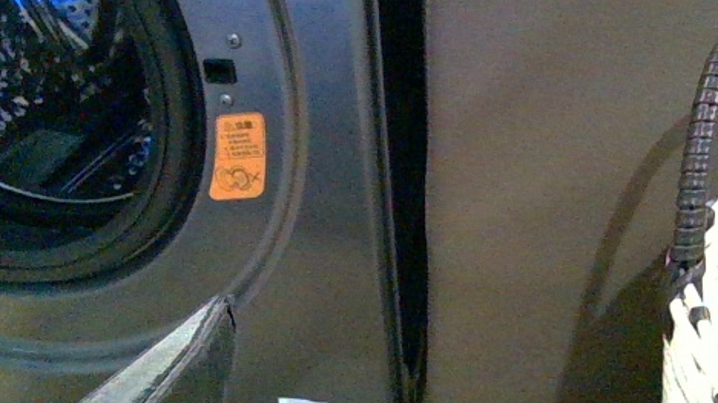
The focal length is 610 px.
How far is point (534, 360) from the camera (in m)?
0.465
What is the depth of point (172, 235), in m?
0.428
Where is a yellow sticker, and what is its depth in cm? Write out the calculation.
Pixel: (238, 157)
Opposite edges: (215, 156), (266, 156)
Size in the image = 266 − 215 = 51 px
Actual size ≈ 3.3 cm
Distance = focal length × actual size / size in the image = 610 × 3.3 / 51 = 39.5 cm
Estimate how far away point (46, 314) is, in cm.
49.3
